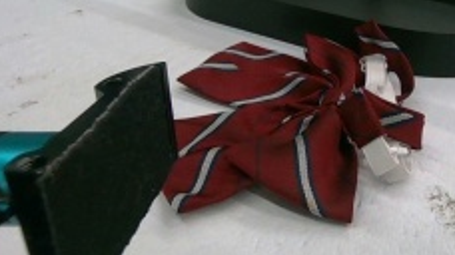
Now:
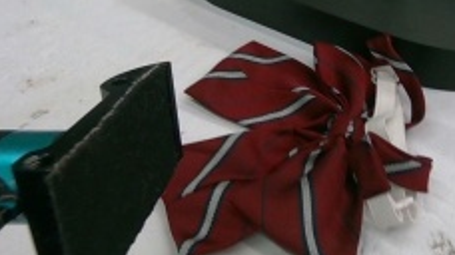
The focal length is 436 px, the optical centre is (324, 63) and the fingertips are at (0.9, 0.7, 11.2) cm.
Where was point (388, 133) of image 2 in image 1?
[380, 95]
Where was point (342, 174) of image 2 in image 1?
[336, 135]
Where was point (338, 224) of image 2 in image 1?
[334, 178]
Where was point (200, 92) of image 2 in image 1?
[193, 80]
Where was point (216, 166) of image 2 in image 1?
[209, 134]
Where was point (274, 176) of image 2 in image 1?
[268, 138]
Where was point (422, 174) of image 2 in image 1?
[415, 126]
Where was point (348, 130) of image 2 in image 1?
[340, 99]
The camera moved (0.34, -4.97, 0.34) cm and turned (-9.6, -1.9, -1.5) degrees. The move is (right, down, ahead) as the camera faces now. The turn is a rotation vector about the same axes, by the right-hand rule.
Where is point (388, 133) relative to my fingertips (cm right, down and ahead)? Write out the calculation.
In image 1: (380, 95)
Lens distortion: small
Corrected for the turn = (380, 95) rotated by (9.6, 1.9, 1.5) degrees = (395, 23)
Parallax in y = 23 − 133 = -110 px
Pixels from centre = 23 − 63 = -40 px
Depth = (focal length × move down − pixels from centre × move ahead) / parallax = (436 × (-4.97) − (-40) × 0.34) / (-110) = (-2166.92 − (-13.6)) / (-110) = -2153.32 / (-110) = 19.6 cm
Right of the camera = (x − centre x) × depth / focal length = (388 − 324) × 19.6 / 436 = 2.9 cm
Down from the camera = (y − centre y) × depth / focal length = (133 − 63) × 19.6 / 436 = 3.1 cm
Offset = (right, down, depth) − fingertips = (2.9, 3.1, 19.6) − (0.9, 0.7, 11.2) = (2.0, 2.4, 8.4) cm
Would the fingertips close on that exact spot? no
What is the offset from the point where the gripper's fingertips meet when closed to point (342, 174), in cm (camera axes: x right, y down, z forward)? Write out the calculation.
In image 1: (336, 135)
Lens distortion: small
Corrected for the turn = (336, 135) rotated by (9.6, 1.9, 1.5) degrees = (349, 62)
Parallax in y = 62 − 174 = -112 px
Pixels from centre = 62 − 63 = -1 px
Depth = (focal length × move down − pixels from centre × move ahead) / parallax = (436 × (-4.97) − (-1) × 0.34) / (-112) = (-2166.92 − (-0.34)) / (-112) = -2166.58 / (-112) = 19.3 cm
Right of the camera = (x − centre x) × depth / focal length = (342 − 324) × 19.3 / 436 = 0.8 cm
Down from the camera = (y − centre y) × depth / focal length = (174 − 63) × 19.3 / 436 = 4.9 cm
Offset = (right, down, depth) − fingertips = (0.8, 4.9, 19.3) − (0.9, 0.7, 11.2) = (-0.1, 4.2, 8.1) cm
Would the fingertips close on that exact spot? no
